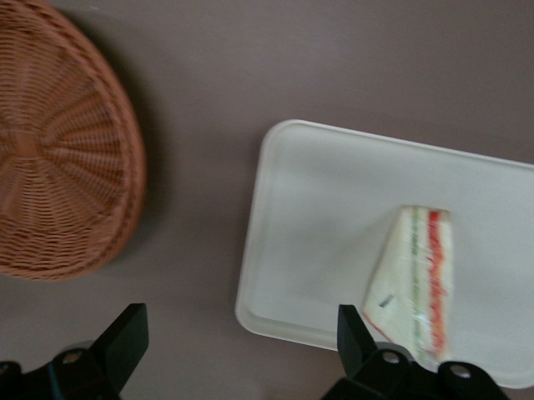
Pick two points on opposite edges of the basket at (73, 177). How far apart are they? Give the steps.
Physical span ≈ 24.6 cm
Opposite edges: (72, 25), (72, 277)
Span in pixels = 277 - 25 = 252 px
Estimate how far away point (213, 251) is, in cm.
38.2
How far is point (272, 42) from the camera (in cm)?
30.0
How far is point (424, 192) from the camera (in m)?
0.331
